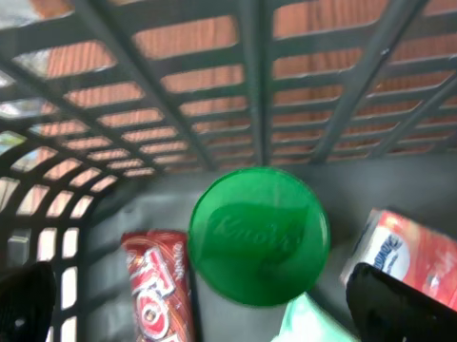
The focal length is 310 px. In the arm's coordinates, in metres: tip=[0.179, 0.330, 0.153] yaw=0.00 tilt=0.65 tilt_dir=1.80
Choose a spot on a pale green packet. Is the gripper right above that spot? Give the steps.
Pale green packet: at (307, 324)
Going straight down, the gripper lands at: (214, 263)
Error right in the image ≈ 0.050 m
Error up in the image ≈ -0.044 m
Image right, in the arm's axes = (cos(yaw), sin(yaw)) = (cos(0.00), sin(0.00)) = (1.000, 0.000)
Image up, in the arm's axes = (-sin(yaw), cos(yaw)) = (0.000, 1.000)
Move = error right * image right + error up * image up = 0.050 * (1.000, 0.000) + (-0.044) * (0.000, 1.000) = (0.050, -0.044) m
Target = tip + move = (0.179, 0.330) + (0.050, -0.044) = (0.229, 0.286) m
Length of the move = sqrt(0.050^2 + (-0.044)^2) = 0.067 m
Lined up (within 0.02 m)? 0.067 >= 0.02, so no
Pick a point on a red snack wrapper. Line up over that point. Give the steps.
Red snack wrapper: at (155, 248)
Going straight down, the gripper lands at: (214, 263)
Error right in the image ≈ -0.049 m
Error up in the image ≈ 0.000 m
Image right, in the arm's axes = (cos(yaw), sin(yaw)) = (cos(0.00), sin(0.00)) = (1.000, 0.000)
Image up, in the arm's axes = (-sin(yaw), cos(yaw)) = (0.000, 1.000)
Move = error right * image right + error up * image up = -0.049 * (1.000, 0.000) + 0.000 * (0.000, 1.000) = (-0.049, 0.000) m
Target = tip + move = (0.179, 0.330) + (-0.049, 0.000) = (0.130, 0.330) m
Length of the move = sqrt((-0.049)^2 + 0.000^2) = 0.049 m
Lined up before moving (within 0.02 m)? 0.049 >= 0.02, so no
